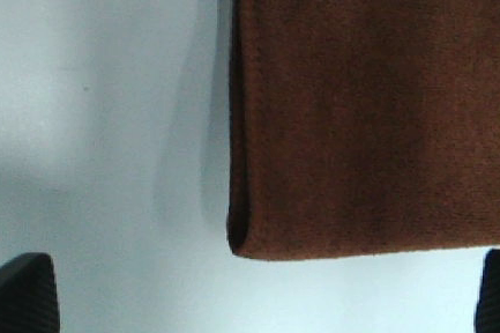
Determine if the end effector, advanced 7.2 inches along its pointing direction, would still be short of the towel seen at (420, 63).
no

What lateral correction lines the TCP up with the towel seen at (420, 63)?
right: 2.0 inches

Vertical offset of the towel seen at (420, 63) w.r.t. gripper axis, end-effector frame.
up: 1.2 inches

